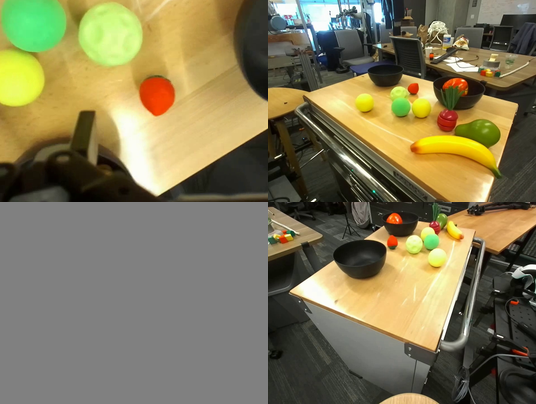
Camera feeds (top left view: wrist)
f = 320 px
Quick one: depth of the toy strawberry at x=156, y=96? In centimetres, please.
Approx. 37.4 cm.

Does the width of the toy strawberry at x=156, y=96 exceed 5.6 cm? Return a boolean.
False

